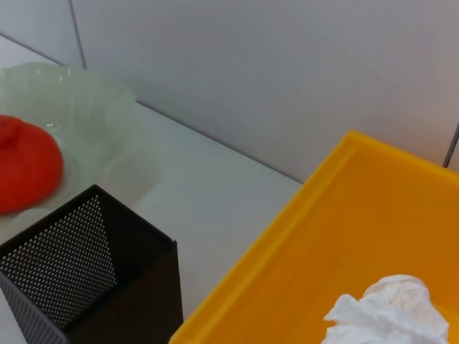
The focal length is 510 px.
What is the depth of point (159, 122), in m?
0.535
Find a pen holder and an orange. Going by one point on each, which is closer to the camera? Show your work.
Pen holder: pixel (85, 276), depth ≈ 33.9 cm
Orange: pixel (14, 166), depth ≈ 41.3 cm
Comparison: 33.9 < 41.3
Closer: pen holder
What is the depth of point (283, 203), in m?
0.453
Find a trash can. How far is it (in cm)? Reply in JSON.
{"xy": [314, 250], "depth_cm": 33.1}
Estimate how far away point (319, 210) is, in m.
0.310
